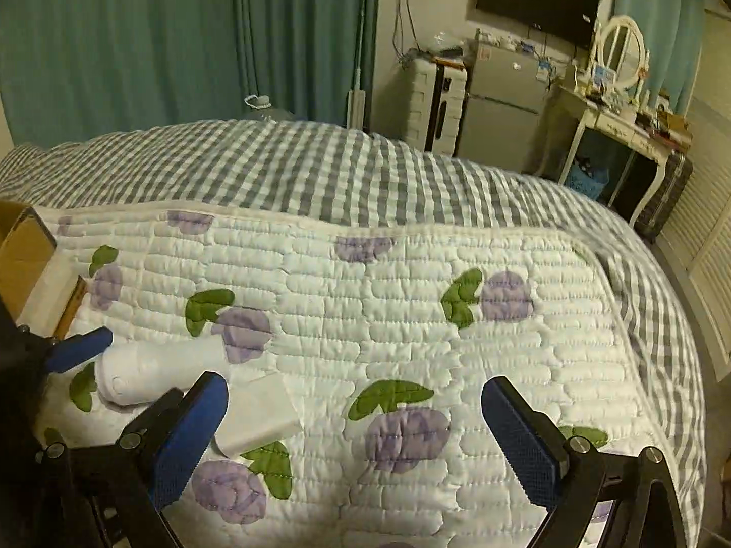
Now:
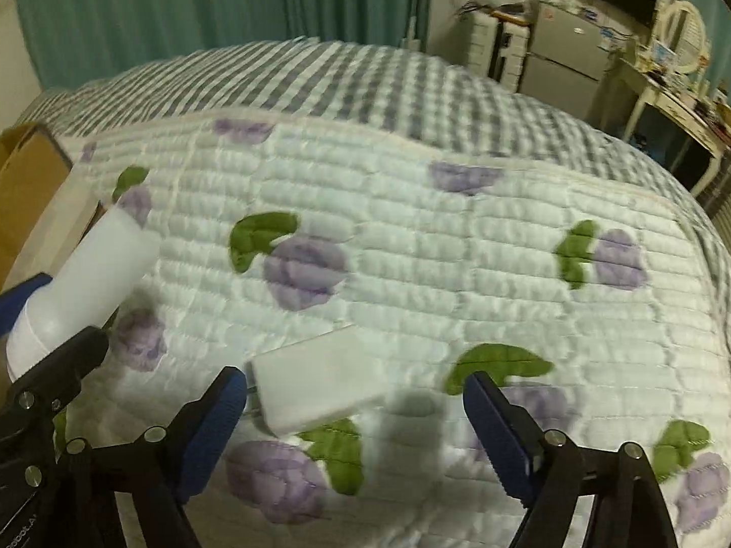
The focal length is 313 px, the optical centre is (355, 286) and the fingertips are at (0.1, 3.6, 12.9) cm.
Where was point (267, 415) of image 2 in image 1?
[218, 441]
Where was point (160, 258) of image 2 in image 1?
[132, 325]
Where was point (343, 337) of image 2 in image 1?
[271, 381]
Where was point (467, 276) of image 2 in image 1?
[366, 328]
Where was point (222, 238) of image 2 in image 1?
[179, 310]
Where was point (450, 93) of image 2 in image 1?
[364, 167]
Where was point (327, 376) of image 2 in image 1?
[260, 410]
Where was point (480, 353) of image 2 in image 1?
[376, 388]
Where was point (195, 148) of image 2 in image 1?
[154, 235]
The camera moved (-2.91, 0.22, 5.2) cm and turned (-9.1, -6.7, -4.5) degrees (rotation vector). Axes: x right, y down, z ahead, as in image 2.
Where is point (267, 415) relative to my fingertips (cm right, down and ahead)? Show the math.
In image 1: (218, 441)
Lens distortion: too large to triangulate
Depth ≈ 12.2 cm
Right of the camera ≈ -3.7 cm
Down from the camera ≈ 5.5 cm
From the fingertips = (right, down, depth) - fingertips = (-3.7, 5.5, 12.2) - (0.1, 3.6, 12.9) = (-3.8, 1.9, -0.7) cm
Would the fingertips close on that exact spot? maybe
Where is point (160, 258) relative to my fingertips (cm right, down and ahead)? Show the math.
In image 1: (132, 325)
Lens distortion: too large to triangulate
Depth ≈ 17.7 cm
Right of the camera ≈ -12.9 cm
Down from the camera ≈ -1.9 cm
From the fingertips = (right, down, depth) - fingertips = (-12.9, -1.9, 17.7) - (0.1, 3.6, 12.9) = (-13.0, -5.5, 4.8) cm
Would the fingertips close on that exact spot? no
